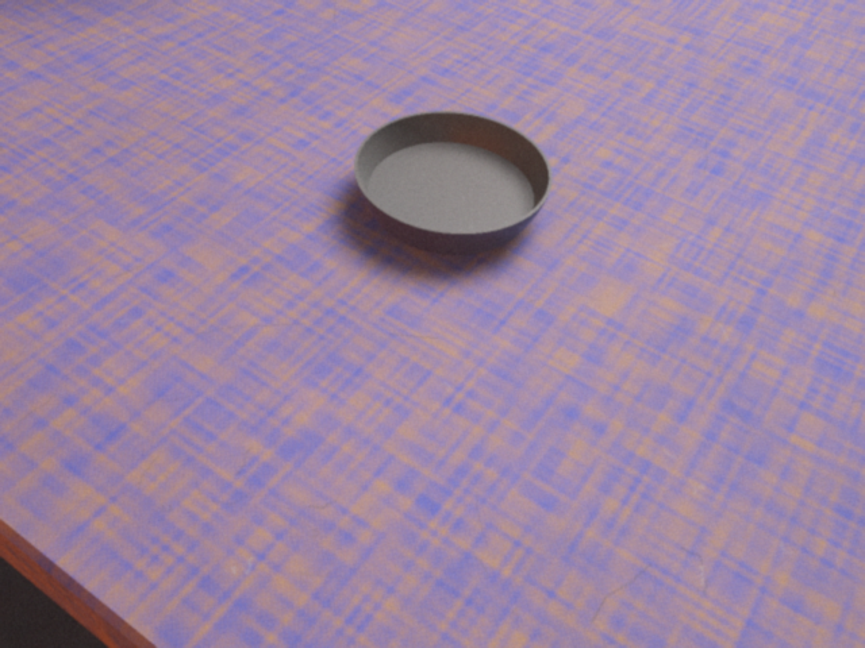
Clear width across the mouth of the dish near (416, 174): 62 millimeters
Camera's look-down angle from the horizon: 48 degrees
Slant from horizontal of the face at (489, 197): 0 degrees
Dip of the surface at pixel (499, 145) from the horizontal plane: 67 degrees
